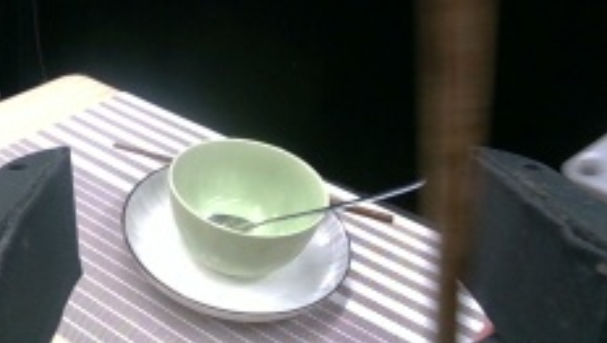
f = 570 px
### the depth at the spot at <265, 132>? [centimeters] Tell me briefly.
About 138.7 centimetres.

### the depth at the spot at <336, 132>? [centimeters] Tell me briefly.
About 130.9 centimetres.

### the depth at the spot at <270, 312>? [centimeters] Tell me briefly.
About 38.7 centimetres.

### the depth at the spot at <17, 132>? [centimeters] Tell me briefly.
About 52.4 centimetres.

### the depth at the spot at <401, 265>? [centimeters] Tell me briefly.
About 51.0 centimetres.

